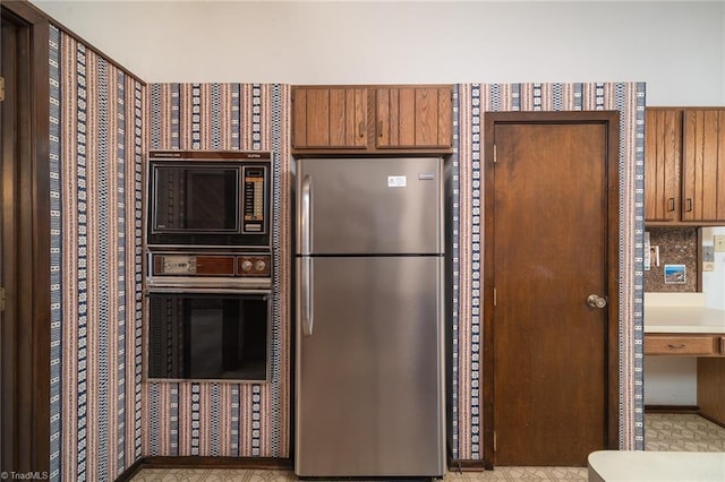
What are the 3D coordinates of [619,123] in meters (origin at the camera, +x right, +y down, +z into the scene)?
(1.46, -0.67, 1.96)

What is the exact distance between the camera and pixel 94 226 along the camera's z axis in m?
1.67

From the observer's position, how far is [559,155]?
1.99 meters

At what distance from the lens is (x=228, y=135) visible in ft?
6.56

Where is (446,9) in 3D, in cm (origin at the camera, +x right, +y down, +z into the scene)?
(59, -163, 243)

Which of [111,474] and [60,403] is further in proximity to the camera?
[111,474]

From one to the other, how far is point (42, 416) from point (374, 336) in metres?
1.45

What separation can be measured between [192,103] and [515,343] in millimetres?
2339

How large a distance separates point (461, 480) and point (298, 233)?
64.2 inches

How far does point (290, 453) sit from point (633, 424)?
6.49 ft

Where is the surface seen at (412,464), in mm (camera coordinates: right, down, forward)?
(268, 1190, 1833)

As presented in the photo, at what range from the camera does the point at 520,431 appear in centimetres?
201

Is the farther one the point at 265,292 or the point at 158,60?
the point at 158,60

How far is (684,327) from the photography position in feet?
6.92

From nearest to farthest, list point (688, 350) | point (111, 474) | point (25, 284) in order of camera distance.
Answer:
point (25, 284), point (111, 474), point (688, 350)

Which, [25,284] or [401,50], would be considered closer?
[25,284]

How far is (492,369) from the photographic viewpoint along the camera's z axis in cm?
198

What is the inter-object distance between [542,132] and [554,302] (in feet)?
3.24

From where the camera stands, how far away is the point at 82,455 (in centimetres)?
159

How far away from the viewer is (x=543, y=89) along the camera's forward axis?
197 centimetres

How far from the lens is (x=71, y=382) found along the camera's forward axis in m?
1.54

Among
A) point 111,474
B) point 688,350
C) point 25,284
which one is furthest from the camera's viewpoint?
point 688,350

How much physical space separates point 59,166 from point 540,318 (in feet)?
8.27
